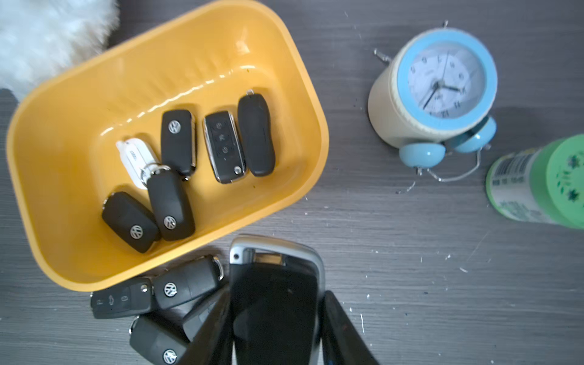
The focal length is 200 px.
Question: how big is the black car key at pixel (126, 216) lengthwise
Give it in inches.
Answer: About 2.5 in

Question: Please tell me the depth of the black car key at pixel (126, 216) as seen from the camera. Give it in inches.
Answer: About 7.8 in

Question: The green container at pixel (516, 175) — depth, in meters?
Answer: About 0.174 m

